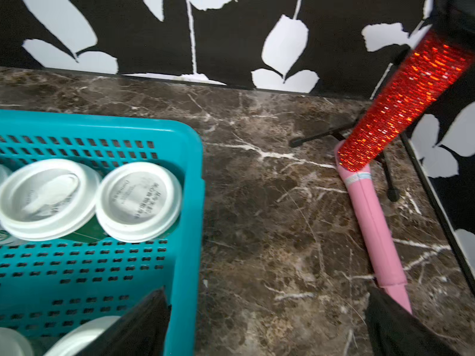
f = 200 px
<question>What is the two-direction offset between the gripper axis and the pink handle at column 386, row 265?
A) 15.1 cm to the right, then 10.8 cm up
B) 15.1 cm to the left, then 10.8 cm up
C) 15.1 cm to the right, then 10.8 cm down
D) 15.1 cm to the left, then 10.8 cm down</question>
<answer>C</answer>
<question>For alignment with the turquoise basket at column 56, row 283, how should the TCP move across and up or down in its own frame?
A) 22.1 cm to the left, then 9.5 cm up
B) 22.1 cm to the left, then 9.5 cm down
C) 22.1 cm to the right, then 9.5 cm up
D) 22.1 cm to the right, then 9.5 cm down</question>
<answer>B</answer>
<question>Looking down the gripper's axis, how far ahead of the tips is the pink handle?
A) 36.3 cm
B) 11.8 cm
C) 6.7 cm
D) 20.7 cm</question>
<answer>B</answer>
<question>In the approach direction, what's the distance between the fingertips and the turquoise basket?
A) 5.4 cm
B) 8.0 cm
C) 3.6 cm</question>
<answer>B</answer>
